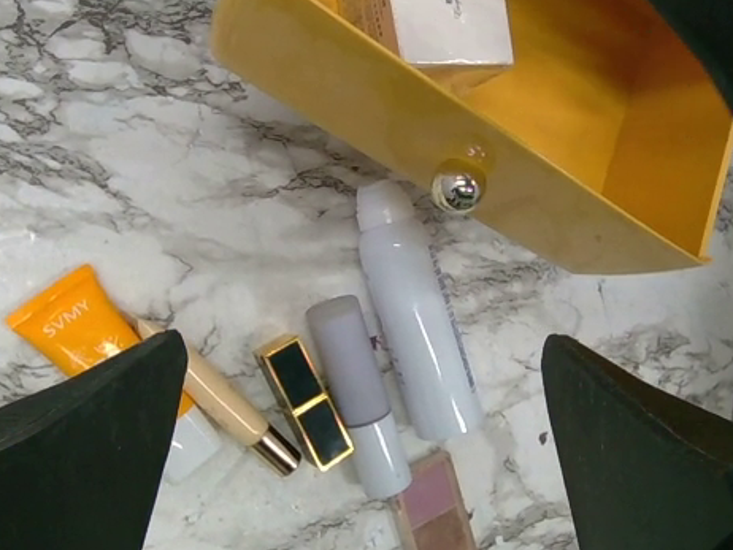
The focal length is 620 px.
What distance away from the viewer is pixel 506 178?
24.7cm

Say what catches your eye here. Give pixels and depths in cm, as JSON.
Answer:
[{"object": "pink palette", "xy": [441, 533], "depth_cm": 39.6}, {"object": "beige tube", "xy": [227, 408], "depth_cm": 33.2}, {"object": "orange tube", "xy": [76, 328], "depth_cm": 30.7}, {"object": "gold-black lipstick", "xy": [305, 401], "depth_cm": 34.5}]

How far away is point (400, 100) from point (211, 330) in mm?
184

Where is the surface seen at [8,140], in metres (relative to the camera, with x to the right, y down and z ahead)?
(-0.177, -0.067, 0.311)

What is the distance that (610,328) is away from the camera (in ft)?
1.551

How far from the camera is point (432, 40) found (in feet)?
0.794

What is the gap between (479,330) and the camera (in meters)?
0.422

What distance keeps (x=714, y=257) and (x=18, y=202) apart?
0.523 meters

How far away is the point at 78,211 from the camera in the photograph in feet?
1.059

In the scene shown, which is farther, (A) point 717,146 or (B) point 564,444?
(A) point 717,146

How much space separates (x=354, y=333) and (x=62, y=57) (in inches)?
8.29

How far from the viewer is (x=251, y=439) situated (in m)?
0.338

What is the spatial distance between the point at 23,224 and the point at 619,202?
30.4 cm

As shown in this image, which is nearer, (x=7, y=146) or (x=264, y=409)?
(x=7, y=146)

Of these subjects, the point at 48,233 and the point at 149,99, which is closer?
the point at 48,233

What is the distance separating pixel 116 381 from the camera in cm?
11.4

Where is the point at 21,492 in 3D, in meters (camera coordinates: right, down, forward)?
(-0.047, 0.029, 0.085)

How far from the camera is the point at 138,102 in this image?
1.105 ft
